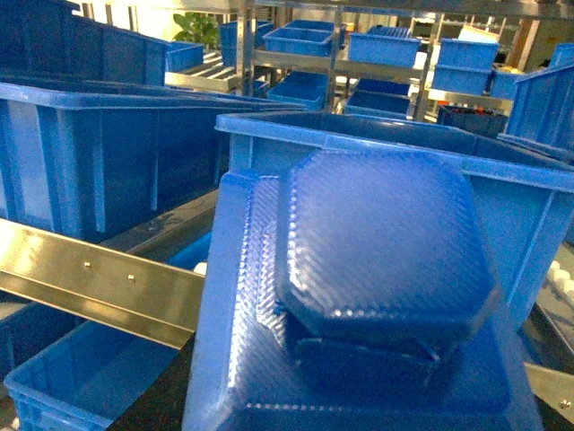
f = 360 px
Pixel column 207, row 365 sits 7 centimetres from the camera.
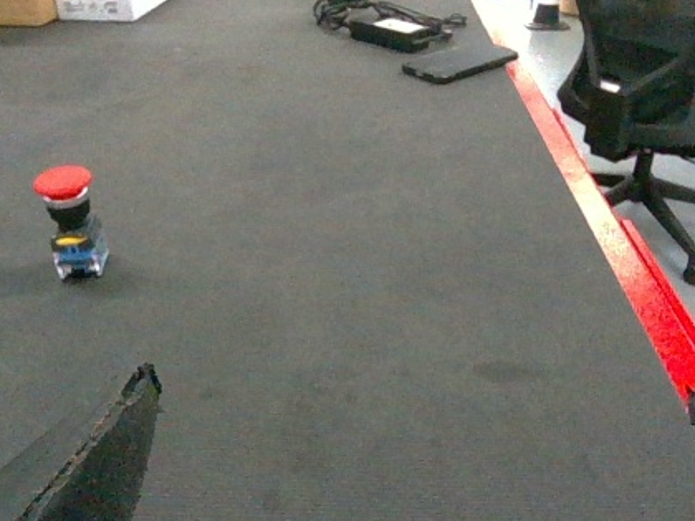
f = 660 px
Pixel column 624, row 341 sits 44 centimetres from the camera.
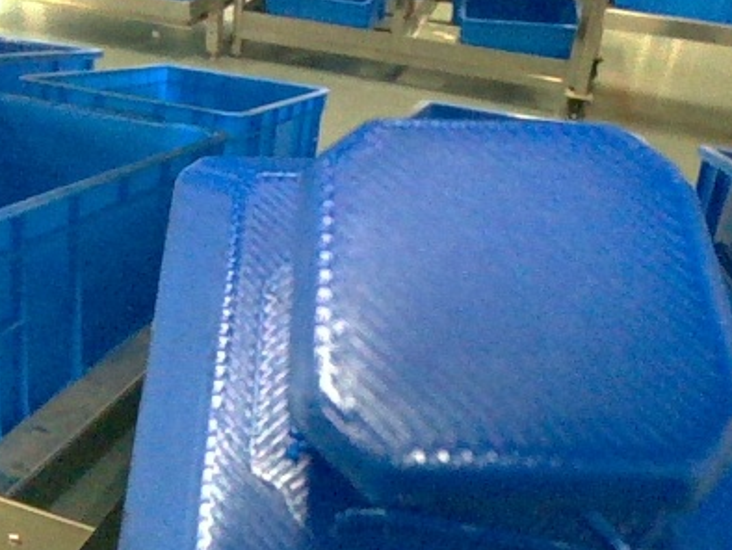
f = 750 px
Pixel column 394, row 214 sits 7 centimetres from the camera.
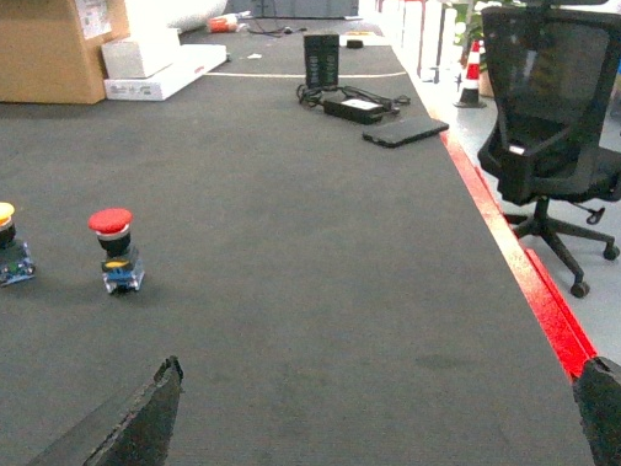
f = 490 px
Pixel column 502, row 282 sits 52 centimetres from the camera.
